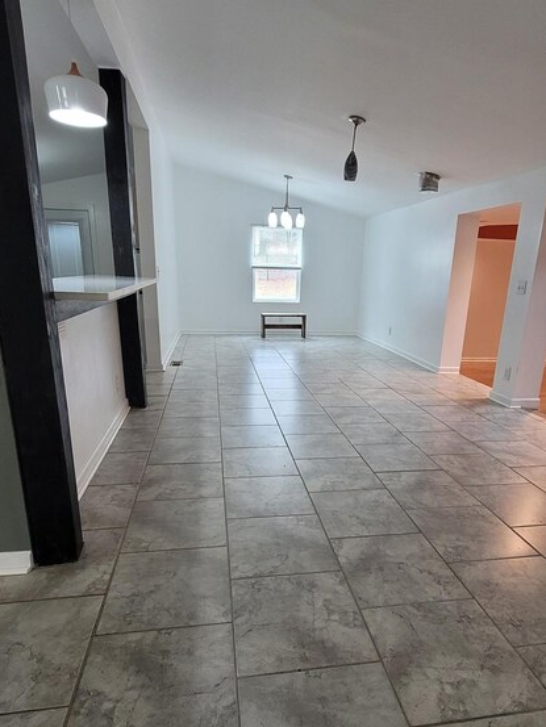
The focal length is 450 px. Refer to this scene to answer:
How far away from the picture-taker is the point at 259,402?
4.34 m

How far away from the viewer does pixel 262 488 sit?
2.63 meters

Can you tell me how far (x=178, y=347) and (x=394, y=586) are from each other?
572cm

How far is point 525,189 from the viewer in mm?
4271

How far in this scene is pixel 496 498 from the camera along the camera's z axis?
2526 mm

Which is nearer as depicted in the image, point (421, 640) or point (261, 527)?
point (421, 640)

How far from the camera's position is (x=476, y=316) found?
6944 mm

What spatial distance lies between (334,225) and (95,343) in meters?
6.27

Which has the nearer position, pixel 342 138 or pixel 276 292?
pixel 342 138

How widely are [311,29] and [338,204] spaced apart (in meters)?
5.27

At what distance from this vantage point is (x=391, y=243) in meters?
7.24

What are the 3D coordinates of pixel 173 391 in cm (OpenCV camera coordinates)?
(-100, 32, 469)

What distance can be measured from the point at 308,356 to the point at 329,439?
3.23 m

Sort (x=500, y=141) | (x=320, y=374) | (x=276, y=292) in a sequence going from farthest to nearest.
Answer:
1. (x=276, y=292)
2. (x=320, y=374)
3. (x=500, y=141)

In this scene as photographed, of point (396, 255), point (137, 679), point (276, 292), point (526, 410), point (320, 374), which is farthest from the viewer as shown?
point (276, 292)

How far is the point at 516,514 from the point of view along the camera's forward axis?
2355 millimetres

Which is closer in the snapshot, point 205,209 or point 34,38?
point 34,38

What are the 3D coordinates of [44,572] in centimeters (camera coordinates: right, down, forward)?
(-95, 88, 188)

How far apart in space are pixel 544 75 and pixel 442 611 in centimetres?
284

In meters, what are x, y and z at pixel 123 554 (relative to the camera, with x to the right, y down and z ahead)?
(-0.66, 0.87, 2.00)

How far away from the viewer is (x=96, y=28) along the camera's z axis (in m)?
3.01

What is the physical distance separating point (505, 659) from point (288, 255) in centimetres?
765

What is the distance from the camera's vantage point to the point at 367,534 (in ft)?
7.05
